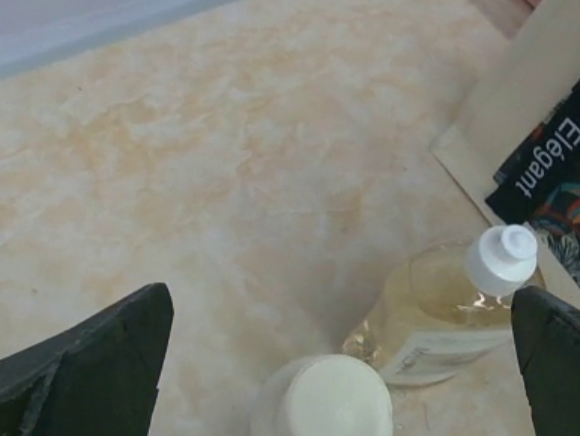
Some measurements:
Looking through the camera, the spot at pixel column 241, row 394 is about 15.8 inches away.
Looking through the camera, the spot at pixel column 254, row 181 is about 19.2 inches away.
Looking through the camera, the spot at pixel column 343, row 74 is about 22.1 inches away.
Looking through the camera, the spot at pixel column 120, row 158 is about 19.0 inches away.
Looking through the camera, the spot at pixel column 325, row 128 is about 20.7 inches away.
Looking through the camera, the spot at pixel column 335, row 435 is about 9.5 inches away.
